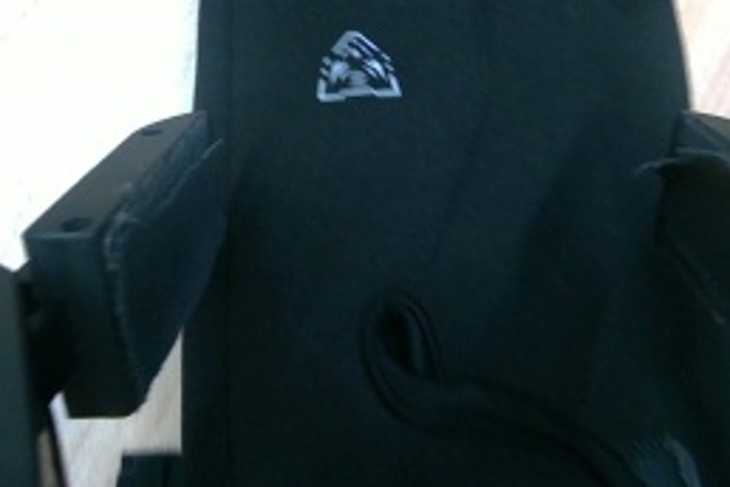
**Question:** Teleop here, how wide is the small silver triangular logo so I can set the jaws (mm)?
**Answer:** 15 mm.

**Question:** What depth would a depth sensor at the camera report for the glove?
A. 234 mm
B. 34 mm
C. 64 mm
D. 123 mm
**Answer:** D.

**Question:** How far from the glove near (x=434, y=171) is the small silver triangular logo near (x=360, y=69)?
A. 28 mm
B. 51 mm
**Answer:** A.

